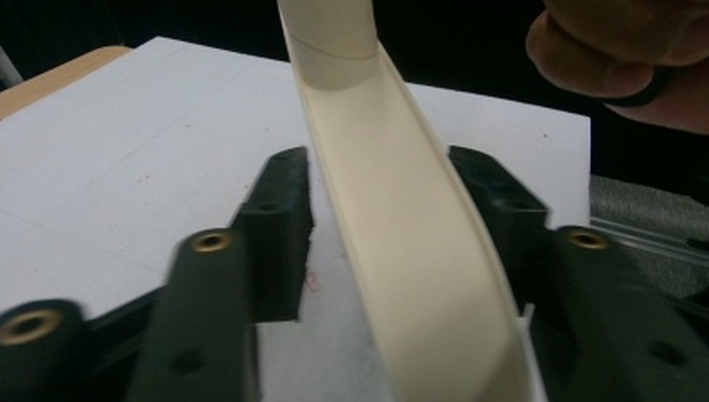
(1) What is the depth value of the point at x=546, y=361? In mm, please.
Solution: Somewhere near 79 mm.
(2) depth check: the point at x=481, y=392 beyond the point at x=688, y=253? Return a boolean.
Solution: false
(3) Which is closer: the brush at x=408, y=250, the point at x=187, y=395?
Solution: The point at x=187, y=395 is closest.
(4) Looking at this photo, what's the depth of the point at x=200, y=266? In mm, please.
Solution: About 70 mm.
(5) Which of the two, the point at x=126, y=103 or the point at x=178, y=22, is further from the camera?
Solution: The point at x=178, y=22 lies farther out.
